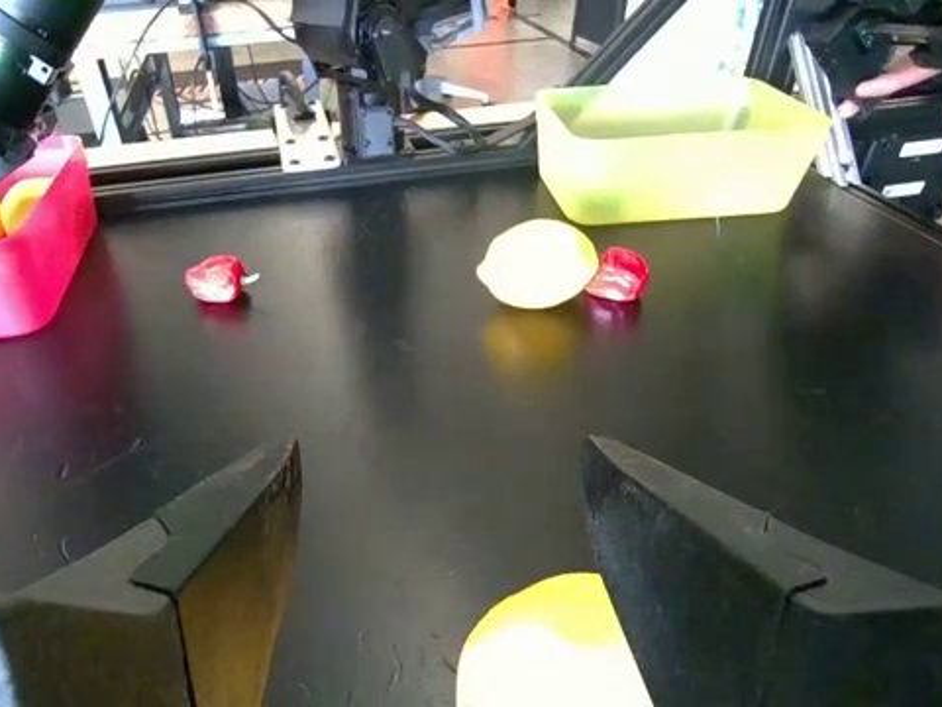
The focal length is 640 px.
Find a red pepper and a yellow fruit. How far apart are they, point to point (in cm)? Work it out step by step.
Red pepper: at (619, 283), depth ≈ 38.3 cm
Yellow fruit: at (540, 264), depth ≈ 36.9 cm
Gap across the image ≈ 5.2 cm
Depth gap = 38.3 - 36.9 = 1.4 cm
Total distance = √(gap across the image² + depth gap²) = √(5.2² + 1.4²) = 5.4 cm
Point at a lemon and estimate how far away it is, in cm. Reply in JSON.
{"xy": [546, 654], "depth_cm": 17.0}
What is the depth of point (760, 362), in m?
0.342
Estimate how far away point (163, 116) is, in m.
2.164
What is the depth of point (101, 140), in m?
1.460
